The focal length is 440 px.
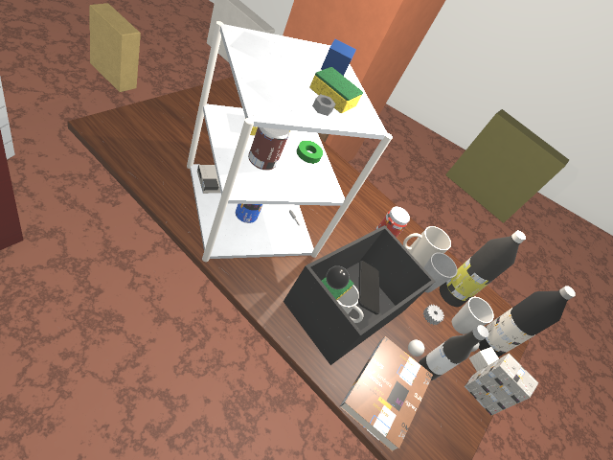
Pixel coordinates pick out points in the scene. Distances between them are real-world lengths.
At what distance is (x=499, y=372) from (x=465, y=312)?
197 mm

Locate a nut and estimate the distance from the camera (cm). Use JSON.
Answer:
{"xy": [324, 104], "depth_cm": 88.8}

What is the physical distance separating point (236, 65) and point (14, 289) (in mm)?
1524

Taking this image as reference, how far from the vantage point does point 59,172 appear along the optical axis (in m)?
2.250

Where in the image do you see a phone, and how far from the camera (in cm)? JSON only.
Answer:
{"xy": [369, 287], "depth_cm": 114.4}

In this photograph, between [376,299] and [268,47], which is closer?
[268,47]

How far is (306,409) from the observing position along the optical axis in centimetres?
193.7

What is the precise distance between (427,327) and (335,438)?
0.932 m

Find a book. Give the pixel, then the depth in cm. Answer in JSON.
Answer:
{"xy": [387, 393], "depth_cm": 104.1}

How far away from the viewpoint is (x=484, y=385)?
44.12 inches

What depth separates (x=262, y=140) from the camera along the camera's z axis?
1001 mm

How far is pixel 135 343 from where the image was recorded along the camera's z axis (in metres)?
1.855

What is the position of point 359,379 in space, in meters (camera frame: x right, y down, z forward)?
(0.126, 0.354, 1.038)

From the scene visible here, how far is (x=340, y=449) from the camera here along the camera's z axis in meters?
1.880

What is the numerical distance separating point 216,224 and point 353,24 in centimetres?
159.7

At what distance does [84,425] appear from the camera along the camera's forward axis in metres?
1.611

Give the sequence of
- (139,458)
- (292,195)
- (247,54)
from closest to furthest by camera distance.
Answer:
(247,54)
(292,195)
(139,458)

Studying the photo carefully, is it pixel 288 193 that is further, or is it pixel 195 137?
pixel 195 137

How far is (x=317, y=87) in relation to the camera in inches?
36.70

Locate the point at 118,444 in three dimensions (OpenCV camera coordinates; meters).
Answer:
(-0.694, 0.789, 1.611)
